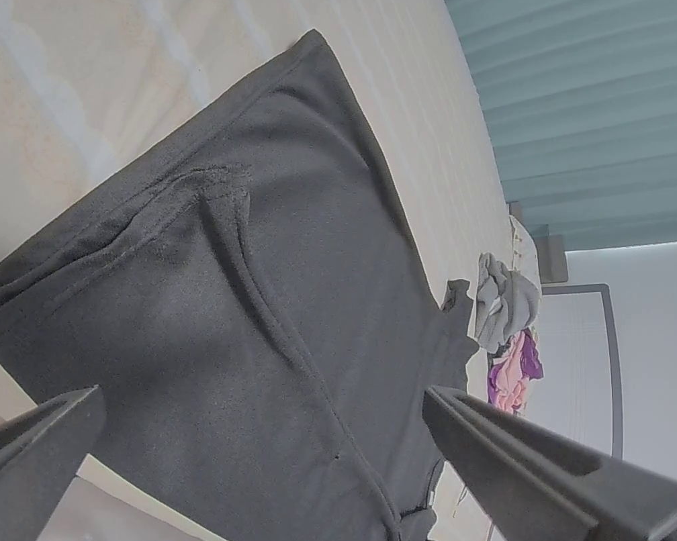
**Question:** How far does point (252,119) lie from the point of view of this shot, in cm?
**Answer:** About 18.6 cm.

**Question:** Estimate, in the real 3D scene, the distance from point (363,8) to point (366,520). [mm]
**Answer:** About 550 mm.

